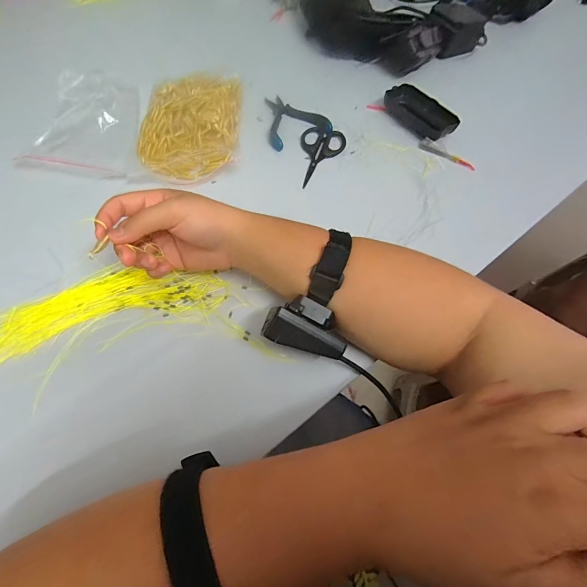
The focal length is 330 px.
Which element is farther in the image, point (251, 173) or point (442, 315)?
point (251, 173)

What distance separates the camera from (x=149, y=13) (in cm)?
65.0

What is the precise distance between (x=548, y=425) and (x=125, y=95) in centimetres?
60.4

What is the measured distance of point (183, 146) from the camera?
0.436m

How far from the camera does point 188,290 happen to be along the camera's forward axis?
1.135 feet

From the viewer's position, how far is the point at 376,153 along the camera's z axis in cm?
48.0

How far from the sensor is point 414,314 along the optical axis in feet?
0.920

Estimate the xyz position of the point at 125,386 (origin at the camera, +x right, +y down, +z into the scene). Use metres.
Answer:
(-0.159, 0.087, 0.305)

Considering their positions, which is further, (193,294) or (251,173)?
(251,173)

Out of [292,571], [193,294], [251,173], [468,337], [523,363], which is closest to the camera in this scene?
[292,571]

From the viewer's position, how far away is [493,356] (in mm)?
267

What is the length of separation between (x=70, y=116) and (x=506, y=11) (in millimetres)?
836

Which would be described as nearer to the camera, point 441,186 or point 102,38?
point 441,186

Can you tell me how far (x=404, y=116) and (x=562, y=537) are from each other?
50.8cm

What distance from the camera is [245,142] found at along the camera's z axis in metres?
0.448

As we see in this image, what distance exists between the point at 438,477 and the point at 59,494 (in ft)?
0.939

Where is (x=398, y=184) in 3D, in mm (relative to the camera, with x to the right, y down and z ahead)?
(138, -146, 450)

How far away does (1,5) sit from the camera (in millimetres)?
598

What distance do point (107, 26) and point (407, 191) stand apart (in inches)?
27.32

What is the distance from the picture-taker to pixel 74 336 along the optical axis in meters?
0.315

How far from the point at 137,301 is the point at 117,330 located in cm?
3.5

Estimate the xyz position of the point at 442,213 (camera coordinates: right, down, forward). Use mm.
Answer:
(178, -98, 417)

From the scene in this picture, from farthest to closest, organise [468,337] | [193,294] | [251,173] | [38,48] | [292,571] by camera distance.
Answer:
1. [38,48]
2. [251,173]
3. [193,294]
4. [468,337]
5. [292,571]
